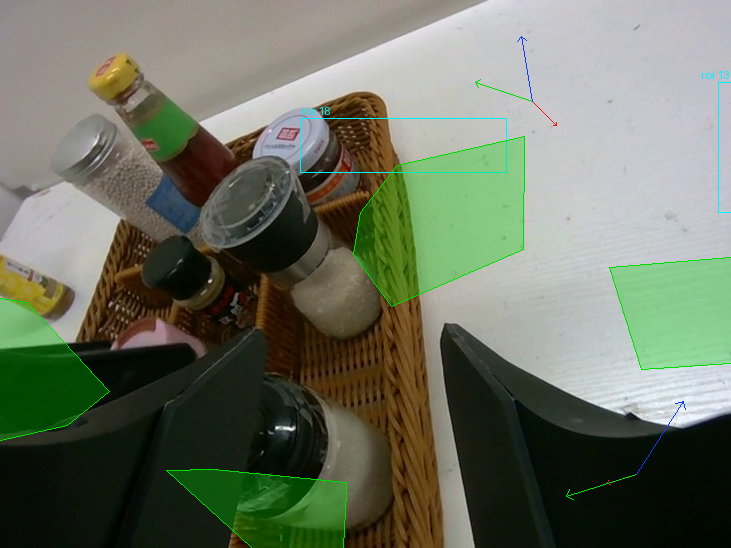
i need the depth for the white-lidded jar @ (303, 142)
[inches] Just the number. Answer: 12.4
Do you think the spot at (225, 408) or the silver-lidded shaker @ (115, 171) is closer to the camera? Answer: spot at (225, 408)
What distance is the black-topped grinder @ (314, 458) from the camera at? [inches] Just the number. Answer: 7.4
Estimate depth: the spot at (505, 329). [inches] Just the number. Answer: 11.6
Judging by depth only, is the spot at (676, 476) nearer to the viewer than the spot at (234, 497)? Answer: Yes
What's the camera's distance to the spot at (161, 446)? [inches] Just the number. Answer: 3.0
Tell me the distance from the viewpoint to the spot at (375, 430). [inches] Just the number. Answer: 10.0
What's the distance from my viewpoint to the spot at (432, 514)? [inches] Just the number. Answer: 8.9
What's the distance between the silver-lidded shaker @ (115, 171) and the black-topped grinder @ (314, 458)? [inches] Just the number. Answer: 11.4
